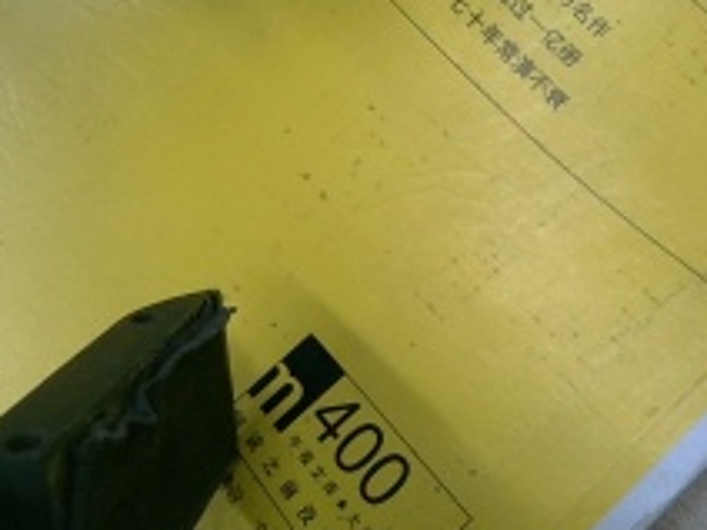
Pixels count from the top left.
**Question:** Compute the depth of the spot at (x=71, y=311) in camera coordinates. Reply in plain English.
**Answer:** Roughly 11.9 cm from the viewpoint.

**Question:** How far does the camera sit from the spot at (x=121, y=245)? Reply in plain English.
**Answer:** I'd say 11.9 cm.

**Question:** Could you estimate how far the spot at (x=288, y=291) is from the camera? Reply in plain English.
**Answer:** Maybe 10.5 cm.

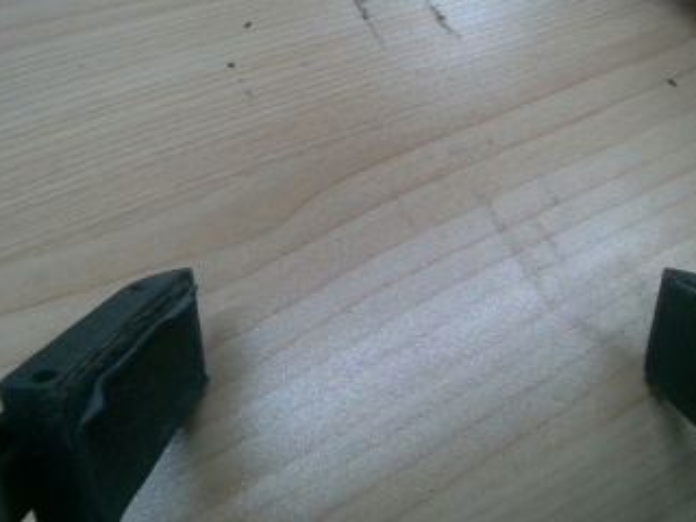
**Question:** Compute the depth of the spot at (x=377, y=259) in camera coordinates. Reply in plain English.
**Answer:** Roughly 10.9 cm from the viewpoint.

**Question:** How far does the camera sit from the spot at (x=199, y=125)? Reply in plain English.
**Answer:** I'd say 13.0 cm.

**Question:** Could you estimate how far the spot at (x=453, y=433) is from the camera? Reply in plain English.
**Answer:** Maybe 9.2 cm.

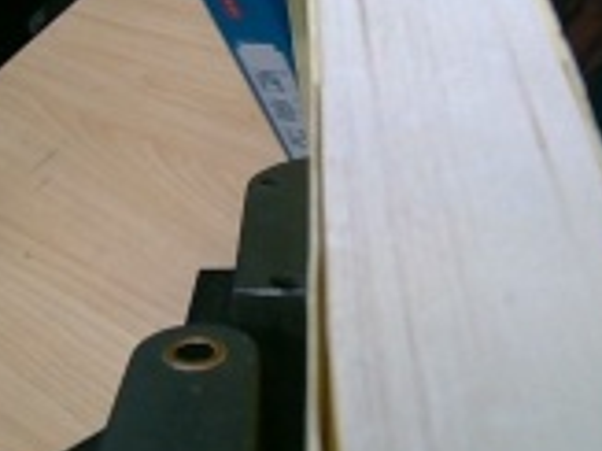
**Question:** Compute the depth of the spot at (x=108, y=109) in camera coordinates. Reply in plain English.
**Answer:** Roughly 61.9 cm from the viewpoint.

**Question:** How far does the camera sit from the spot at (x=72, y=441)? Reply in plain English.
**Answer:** I'd say 44.0 cm.

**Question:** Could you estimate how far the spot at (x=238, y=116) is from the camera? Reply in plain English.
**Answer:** Maybe 56.7 cm.

